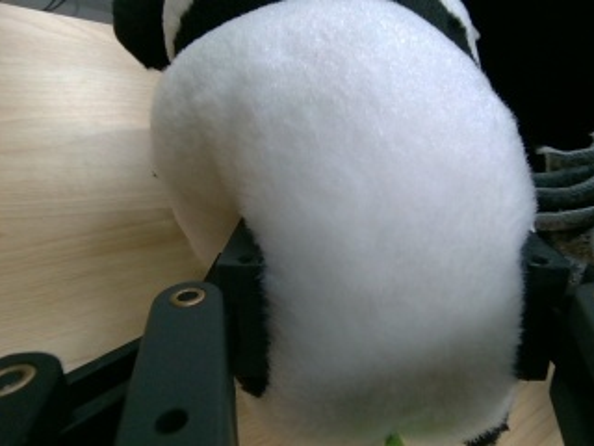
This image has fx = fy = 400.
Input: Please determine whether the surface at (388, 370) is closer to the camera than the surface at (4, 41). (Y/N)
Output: Y.
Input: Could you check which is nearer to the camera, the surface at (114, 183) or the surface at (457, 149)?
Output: The surface at (457, 149).
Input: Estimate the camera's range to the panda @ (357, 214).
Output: 7.3 centimetres.
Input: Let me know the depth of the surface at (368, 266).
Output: 7.3 centimetres.
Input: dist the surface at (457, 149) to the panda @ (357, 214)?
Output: 2.3 centimetres.
